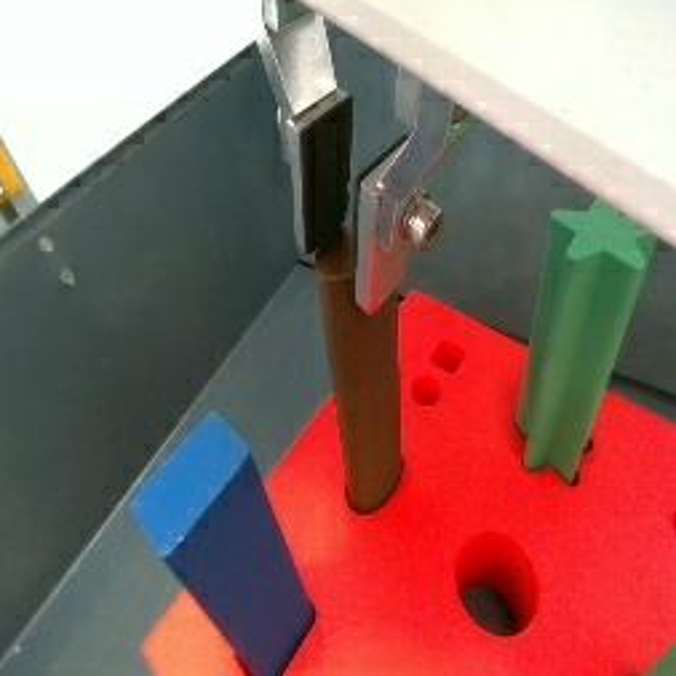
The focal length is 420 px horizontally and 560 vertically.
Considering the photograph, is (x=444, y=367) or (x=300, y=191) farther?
(x=444, y=367)

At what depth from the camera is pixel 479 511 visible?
0.678ft

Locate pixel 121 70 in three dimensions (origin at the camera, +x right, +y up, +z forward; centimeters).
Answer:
(-19.2, 17.8, 36.1)

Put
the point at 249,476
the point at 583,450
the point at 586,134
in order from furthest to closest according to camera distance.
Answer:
the point at 583,450 → the point at 249,476 → the point at 586,134

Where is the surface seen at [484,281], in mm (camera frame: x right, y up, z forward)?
(116, 33, 331)

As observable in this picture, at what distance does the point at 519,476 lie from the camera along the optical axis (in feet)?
0.700

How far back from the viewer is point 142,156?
0.296 metres

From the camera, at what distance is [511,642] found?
174mm

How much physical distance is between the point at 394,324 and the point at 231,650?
0.134 meters

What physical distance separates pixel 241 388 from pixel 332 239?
8.19 inches

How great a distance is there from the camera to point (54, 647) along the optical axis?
0.823 feet

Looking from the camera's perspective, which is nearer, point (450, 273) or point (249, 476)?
point (249, 476)

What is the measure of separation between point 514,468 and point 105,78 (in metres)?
0.389

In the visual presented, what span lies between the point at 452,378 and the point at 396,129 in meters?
0.190

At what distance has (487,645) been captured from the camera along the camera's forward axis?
17.4cm

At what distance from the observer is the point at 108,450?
0.293m

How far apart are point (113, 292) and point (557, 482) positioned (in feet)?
0.954

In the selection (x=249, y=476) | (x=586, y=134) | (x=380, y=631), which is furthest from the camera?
(x=380, y=631)

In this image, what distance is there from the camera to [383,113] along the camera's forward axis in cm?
37.0

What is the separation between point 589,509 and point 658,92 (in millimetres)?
182

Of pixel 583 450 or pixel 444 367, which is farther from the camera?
pixel 444 367

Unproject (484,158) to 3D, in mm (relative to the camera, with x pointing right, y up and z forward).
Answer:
(115, 105, 328)

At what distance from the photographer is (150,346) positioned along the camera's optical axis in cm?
31.3
